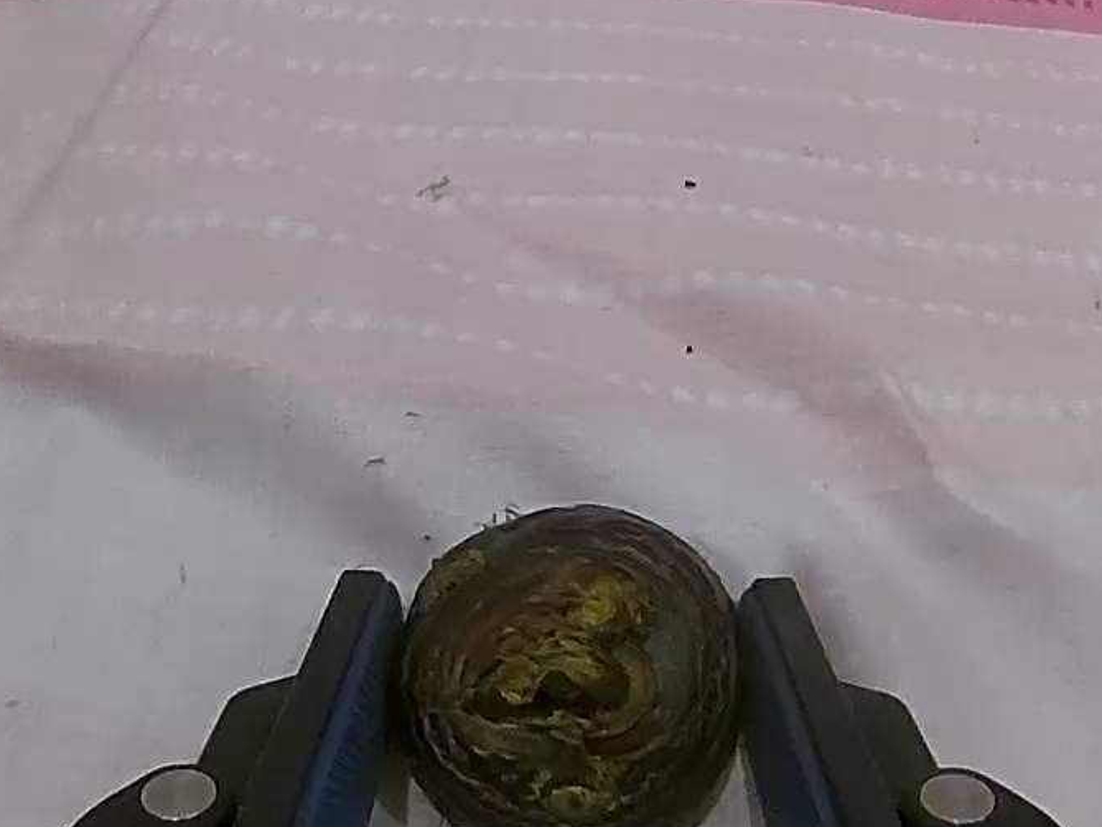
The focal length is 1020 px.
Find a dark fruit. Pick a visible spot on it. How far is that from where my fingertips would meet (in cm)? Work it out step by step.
Where the fingertips would meet: at (566, 623), depth ≈ 12.9 cm
Dark fruit: at (572, 671), depth ≈ 9.8 cm
Forward = object depth - fingertip depth = 9.8 - 12.9 = -3.1 cm
Right of the fingertips ≈ 0.0 cm
Down from the fingertips ≈ -0.4 cm
Distance = √(forward² + right² + down²) = √((-3.1)² + 0.0² + (-0.4)²) = 3.1 cm
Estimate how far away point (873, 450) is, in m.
0.144
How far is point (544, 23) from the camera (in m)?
0.212
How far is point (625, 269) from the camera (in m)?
0.165
